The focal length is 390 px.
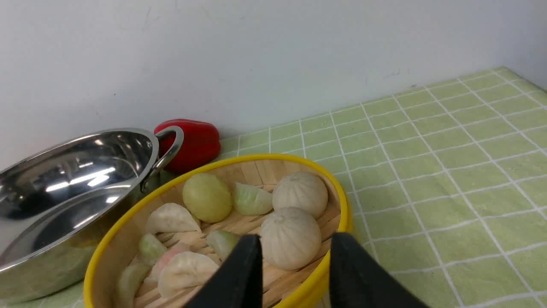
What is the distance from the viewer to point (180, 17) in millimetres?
519

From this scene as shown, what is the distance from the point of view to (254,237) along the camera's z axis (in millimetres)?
111

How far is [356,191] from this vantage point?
412 mm

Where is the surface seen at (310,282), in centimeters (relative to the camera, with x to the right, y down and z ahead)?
(1.8, 7.8, 24.7)

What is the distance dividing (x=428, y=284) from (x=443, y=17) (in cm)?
38.9

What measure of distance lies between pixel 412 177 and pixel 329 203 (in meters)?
0.116

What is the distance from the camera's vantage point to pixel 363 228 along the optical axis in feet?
1.193

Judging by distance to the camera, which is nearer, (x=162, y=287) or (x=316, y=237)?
(x=316, y=237)

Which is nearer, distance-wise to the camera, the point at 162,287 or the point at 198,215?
the point at 162,287

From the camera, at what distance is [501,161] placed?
0.393 metres

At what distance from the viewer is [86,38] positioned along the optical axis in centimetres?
52.8

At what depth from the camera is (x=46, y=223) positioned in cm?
53.7

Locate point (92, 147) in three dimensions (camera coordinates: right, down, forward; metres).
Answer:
(-0.277, -0.020, 0.569)

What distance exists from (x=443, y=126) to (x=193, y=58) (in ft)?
1.134

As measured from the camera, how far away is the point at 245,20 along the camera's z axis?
1.719 ft

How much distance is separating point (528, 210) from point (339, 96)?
1.041 feet

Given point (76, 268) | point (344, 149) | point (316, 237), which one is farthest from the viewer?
point (344, 149)

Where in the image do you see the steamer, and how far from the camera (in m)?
(218, 230), 0.373 m
